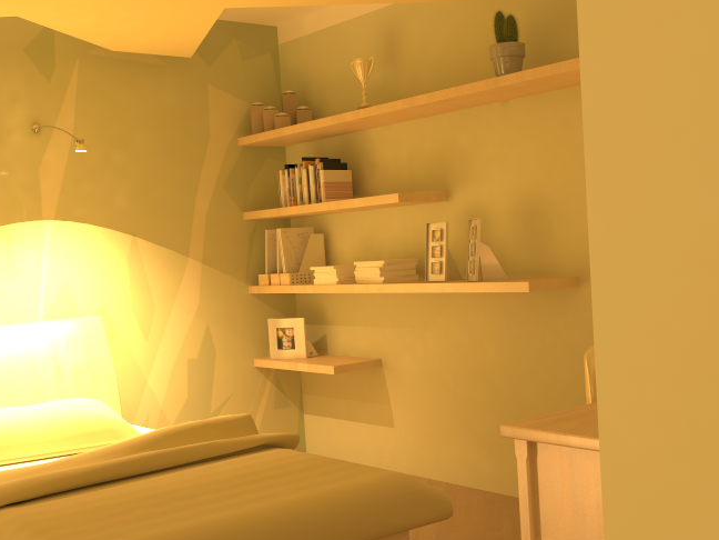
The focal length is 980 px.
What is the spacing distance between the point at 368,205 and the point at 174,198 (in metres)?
1.19

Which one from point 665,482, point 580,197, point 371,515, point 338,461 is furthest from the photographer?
point 580,197

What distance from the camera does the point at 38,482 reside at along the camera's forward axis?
3.12m

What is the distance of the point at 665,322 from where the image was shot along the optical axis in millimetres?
1270

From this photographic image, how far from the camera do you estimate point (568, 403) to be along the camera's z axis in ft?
13.2

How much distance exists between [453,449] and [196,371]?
1464 mm

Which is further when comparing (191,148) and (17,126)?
(191,148)

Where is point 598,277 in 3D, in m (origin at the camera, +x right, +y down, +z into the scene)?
(0.33, 0.01, 1.36)

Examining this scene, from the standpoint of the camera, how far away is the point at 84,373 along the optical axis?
185 inches

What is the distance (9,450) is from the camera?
3938 millimetres

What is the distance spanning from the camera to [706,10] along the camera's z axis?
1197 mm

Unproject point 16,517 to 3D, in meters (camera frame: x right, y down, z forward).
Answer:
(-0.99, 0.72, 2.91)

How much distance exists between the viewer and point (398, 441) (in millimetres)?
4948

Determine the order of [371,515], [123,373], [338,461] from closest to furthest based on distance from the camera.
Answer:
[371,515], [338,461], [123,373]

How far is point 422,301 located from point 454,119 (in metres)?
0.88

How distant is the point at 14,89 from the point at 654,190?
13.2ft

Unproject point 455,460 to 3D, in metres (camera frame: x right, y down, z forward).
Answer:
(0.45, 0.90, 4.61)

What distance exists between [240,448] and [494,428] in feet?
4.31

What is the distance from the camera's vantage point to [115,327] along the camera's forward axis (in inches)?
196

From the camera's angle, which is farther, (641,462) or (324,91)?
(324,91)

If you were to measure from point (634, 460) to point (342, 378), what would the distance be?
4.02 meters

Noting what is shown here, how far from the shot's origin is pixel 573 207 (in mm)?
3945
